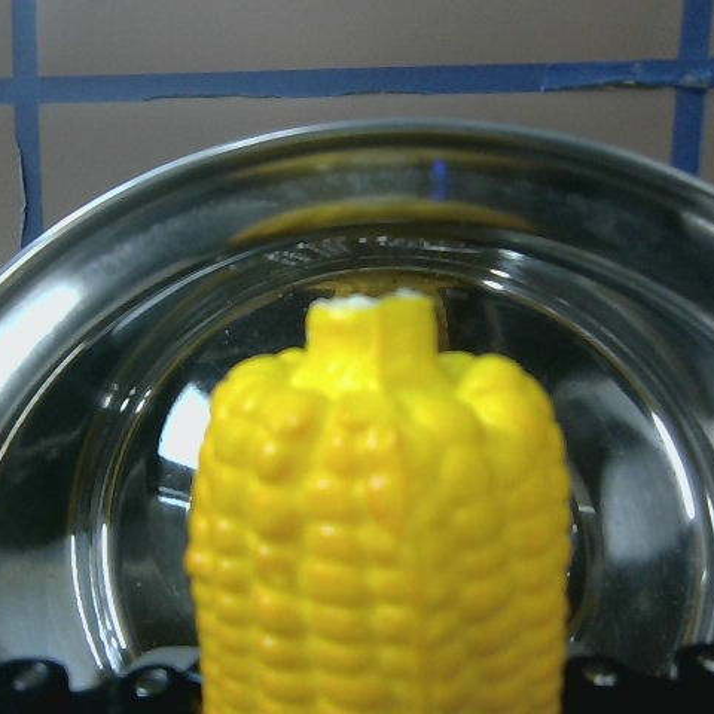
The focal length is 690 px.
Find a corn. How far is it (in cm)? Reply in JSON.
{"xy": [380, 549], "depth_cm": 9.4}
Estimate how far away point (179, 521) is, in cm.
22.6
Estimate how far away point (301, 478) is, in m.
0.10
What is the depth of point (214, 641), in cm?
10.7
